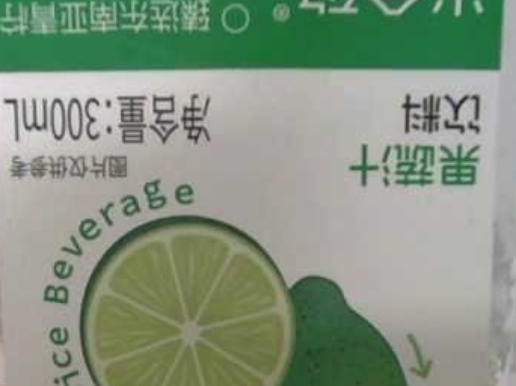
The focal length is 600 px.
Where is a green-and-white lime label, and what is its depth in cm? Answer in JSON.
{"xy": [245, 88], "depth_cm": 5.5}
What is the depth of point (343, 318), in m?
0.06
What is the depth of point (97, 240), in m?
0.06
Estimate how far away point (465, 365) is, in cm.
5.8
